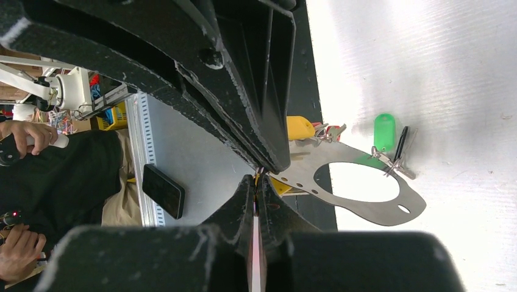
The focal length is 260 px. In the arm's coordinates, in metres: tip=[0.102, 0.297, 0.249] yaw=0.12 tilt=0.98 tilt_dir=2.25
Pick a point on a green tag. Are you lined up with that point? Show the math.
Green tag: at (385, 129)
Going straight down, the gripper lands at: (371, 147)
Offset right in the image ~ 0.015 m
Offset up in the image ~ 0.023 m
Image right, in the arm's axes = (cos(yaw), sin(yaw)) = (cos(0.12), sin(0.12)) = (0.993, 0.120)
Image up, in the arm's axes = (-sin(yaw), cos(yaw)) = (-0.120, 0.993)
Move = offset right * image right + offset up * image up = 0.015 * (0.993, 0.120) + 0.023 * (-0.120, 0.993) = (0.012, 0.025) m
Target = tip + move = (0.102, 0.297) + (0.012, 0.025) = (0.114, 0.322) m
Length of the move = sqrt(0.012**2 + 0.025**2) = 0.028 m
Lined up (within 0.02 m)? 0.028 >= 0.02, so no
